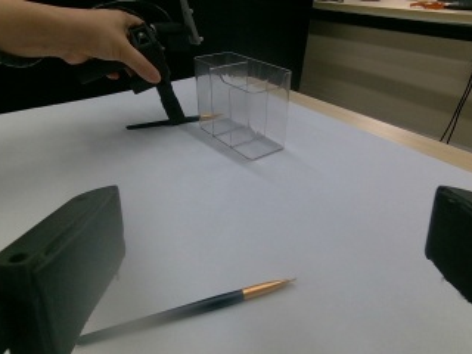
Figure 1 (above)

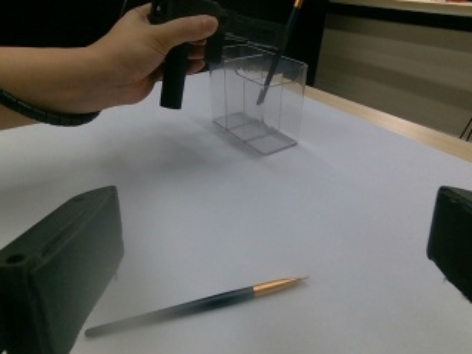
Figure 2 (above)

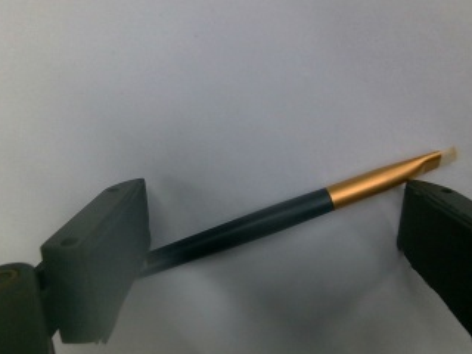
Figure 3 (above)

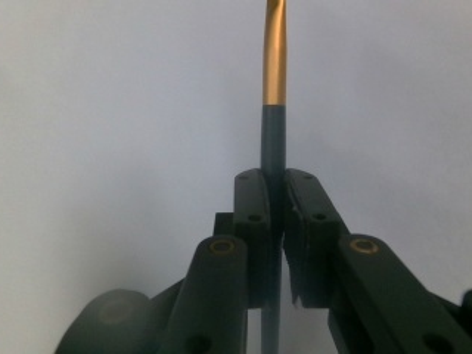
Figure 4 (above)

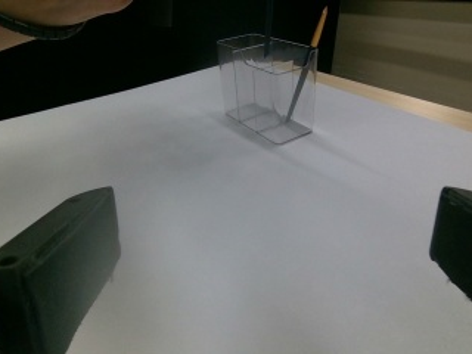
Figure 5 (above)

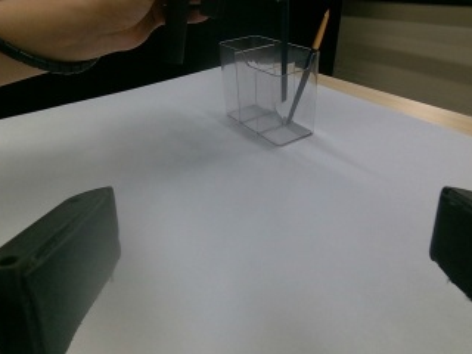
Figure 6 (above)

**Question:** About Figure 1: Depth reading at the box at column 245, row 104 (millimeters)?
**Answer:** around 359 mm

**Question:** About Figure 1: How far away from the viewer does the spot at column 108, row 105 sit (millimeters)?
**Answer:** around 551 mm

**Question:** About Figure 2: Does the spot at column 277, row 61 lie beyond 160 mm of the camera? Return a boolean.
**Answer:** true

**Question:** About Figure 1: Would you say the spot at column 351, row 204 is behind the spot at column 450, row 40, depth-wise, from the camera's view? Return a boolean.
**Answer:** false

